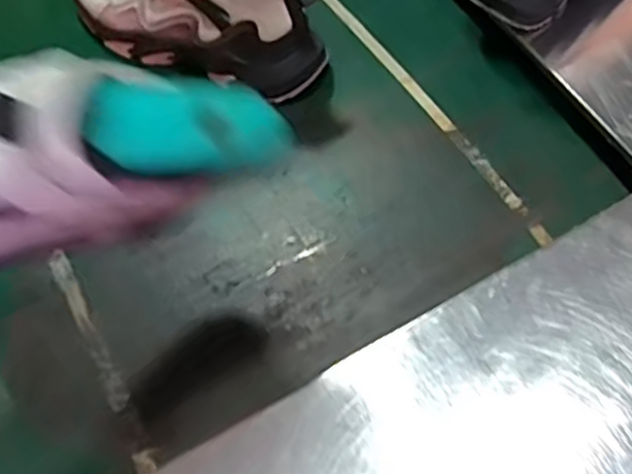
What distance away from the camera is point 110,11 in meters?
0.654

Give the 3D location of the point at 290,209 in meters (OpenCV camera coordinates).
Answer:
(-0.017, -0.022, 0.575)

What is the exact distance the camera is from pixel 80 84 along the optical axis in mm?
301

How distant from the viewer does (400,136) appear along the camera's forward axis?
598 millimetres

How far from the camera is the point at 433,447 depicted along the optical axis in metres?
0.442

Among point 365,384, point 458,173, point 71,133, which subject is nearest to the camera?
point 71,133

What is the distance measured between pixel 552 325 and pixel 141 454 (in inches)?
10.75

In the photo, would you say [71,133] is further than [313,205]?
No

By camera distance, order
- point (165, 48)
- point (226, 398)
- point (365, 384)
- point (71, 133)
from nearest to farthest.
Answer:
point (71, 133) → point (365, 384) → point (226, 398) → point (165, 48)

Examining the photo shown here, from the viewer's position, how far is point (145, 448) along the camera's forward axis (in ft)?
1.636

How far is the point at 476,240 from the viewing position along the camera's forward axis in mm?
539

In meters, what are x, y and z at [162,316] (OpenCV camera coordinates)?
(-0.102, 0.053, 0.541)

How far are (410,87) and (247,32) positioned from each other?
0.145 m

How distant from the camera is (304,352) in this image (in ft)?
1.708

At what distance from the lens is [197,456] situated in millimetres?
484

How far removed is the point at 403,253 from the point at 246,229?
12.1 centimetres

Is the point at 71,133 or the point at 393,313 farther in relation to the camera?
the point at 393,313

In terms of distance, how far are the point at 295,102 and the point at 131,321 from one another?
0.723 ft

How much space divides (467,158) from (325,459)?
0.858 ft

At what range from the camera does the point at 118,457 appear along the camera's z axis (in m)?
0.495

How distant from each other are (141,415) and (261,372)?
7.8 centimetres

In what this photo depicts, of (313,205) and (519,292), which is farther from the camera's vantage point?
(313,205)

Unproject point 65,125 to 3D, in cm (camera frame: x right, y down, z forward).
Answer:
(-9.0, -4.2, 28.7)
